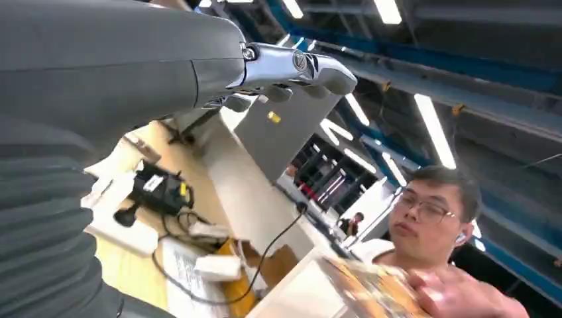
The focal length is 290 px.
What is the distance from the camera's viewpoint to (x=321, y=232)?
56.0 cm
